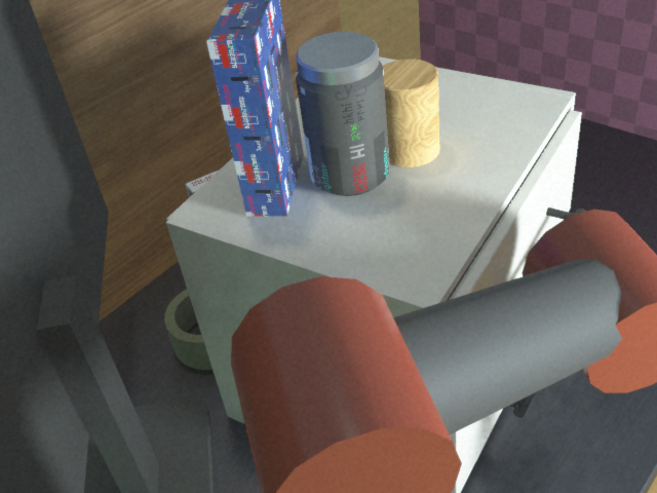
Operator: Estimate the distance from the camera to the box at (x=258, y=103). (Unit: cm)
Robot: 59.9 centimetres.
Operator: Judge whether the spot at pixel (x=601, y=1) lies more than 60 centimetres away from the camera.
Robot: Yes.
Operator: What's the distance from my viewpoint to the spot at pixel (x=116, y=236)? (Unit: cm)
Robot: 125.1 centimetres.
